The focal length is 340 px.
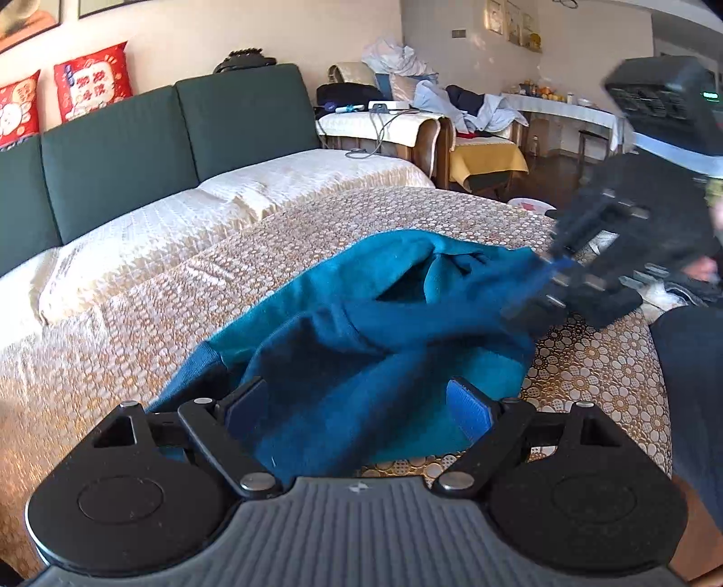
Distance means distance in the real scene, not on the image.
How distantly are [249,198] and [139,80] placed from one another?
2.956 feet

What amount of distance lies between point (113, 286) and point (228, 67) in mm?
1115

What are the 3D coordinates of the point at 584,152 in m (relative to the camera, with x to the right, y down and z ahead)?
(2.745, -1.813, 3.137)

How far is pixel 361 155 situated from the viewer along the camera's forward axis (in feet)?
3.863

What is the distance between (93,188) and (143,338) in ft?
3.381

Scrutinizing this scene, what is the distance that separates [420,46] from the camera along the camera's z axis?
8.117 feet

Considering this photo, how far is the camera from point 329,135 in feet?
4.576

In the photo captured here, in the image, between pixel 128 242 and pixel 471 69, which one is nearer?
pixel 128 242

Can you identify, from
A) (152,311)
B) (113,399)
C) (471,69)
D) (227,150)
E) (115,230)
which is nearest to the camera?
(113,399)

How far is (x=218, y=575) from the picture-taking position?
3.2cm

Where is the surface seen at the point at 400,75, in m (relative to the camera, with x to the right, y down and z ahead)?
(0.223, -1.204, 1.500)

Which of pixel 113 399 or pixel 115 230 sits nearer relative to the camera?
pixel 113 399

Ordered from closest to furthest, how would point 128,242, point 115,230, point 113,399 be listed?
point 113,399 < point 128,242 < point 115,230

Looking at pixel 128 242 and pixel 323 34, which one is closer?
pixel 128 242

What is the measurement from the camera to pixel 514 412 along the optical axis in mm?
79

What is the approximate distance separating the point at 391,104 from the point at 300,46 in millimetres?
720

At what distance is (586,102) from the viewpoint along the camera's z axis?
86.83 inches

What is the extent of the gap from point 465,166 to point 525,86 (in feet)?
8.445

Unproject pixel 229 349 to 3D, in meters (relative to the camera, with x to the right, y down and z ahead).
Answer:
(-0.104, 0.039, 0.257)

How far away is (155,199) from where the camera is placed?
1062mm

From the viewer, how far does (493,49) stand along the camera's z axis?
7.897ft

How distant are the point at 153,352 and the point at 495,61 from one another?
3590 mm

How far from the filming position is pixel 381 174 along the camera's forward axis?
1.024 metres
